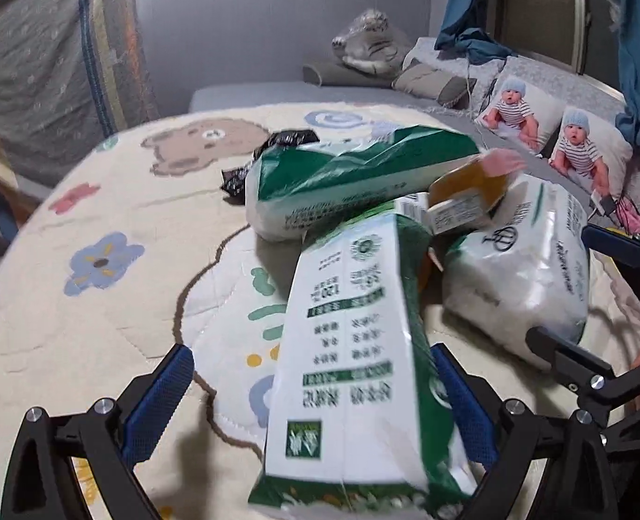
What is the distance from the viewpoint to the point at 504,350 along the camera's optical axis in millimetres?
141

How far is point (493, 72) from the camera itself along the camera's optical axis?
1222mm

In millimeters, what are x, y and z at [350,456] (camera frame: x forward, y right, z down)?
(69, 9, 57)

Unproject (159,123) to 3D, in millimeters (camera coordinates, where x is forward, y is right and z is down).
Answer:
(484, -333, -288)

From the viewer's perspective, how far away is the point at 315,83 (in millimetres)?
1668

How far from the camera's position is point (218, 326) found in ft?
0.50

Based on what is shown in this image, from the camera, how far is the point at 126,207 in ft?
0.81

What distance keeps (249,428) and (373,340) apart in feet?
0.24

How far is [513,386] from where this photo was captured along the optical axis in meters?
0.12

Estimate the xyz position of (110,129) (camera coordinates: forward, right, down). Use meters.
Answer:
(1.046, -1.040, -0.660)

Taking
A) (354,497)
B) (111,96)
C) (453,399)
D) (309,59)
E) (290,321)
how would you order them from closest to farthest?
(354,497) → (453,399) → (290,321) → (111,96) → (309,59)

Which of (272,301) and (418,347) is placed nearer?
(418,347)

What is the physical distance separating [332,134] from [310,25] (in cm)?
187.4

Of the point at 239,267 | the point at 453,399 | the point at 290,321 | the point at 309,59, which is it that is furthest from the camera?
the point at 309,59

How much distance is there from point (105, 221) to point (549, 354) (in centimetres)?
36.4

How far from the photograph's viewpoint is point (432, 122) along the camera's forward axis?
0.48m

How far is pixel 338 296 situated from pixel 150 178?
0.30 m

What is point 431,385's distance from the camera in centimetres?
7.6

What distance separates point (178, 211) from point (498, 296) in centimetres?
26.1

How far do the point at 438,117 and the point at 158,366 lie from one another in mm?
1400

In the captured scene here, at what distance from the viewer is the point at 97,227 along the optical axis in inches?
8.80

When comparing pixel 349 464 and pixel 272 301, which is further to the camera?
pixel 272 301

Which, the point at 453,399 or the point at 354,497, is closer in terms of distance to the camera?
the point at 354,497
